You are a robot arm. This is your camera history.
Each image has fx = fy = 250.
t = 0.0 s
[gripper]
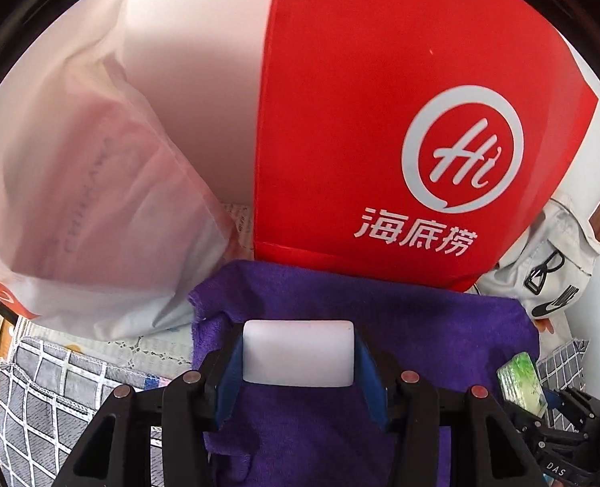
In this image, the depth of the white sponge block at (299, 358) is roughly 9.8 cm.
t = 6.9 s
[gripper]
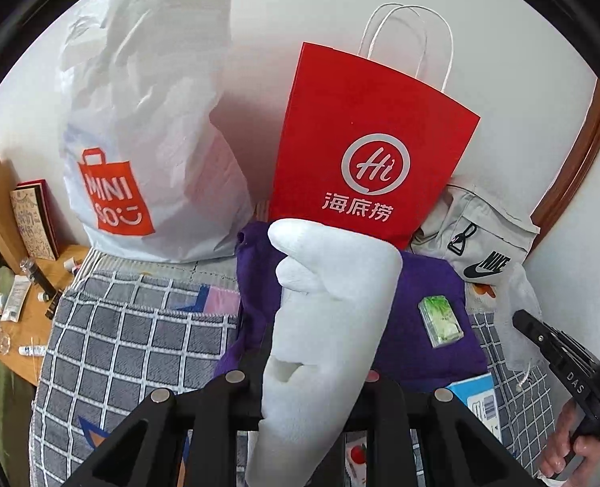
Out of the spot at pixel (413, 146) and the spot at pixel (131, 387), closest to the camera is the spot at pixel (131, 387).
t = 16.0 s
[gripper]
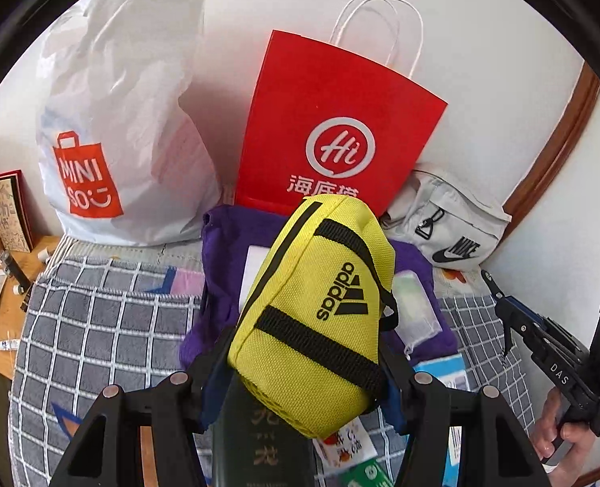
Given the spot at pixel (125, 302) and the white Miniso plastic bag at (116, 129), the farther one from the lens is the spot at pixel (125, 302).
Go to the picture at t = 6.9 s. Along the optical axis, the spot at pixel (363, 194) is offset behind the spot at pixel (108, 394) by 14.4 cm.
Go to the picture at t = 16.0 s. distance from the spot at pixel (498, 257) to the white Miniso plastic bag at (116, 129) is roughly 89.1 cm
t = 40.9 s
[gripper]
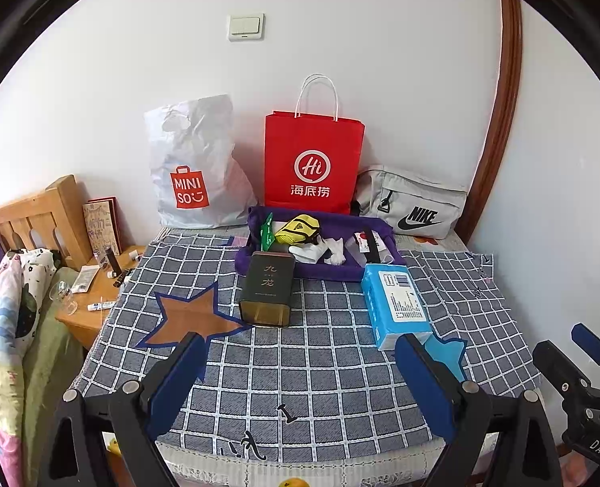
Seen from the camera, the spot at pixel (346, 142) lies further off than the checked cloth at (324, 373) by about 20.9 cm.
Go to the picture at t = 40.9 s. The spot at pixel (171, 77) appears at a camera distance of 49.7 cm.
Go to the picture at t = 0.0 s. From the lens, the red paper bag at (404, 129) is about 10.3 cm away.
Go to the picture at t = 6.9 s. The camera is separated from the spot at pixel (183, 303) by 26.0 cm.
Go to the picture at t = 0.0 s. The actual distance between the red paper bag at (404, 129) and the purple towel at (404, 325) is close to 16.5 cm.
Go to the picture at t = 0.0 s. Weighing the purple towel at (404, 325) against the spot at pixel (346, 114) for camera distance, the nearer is the spot at pixel (346, 114).
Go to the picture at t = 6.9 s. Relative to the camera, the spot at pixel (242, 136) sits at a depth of 34.3 cm.
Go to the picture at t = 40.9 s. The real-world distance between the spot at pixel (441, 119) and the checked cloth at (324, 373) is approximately 76.0 cm.
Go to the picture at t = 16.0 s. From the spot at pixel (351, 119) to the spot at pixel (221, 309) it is 25.6 cm.
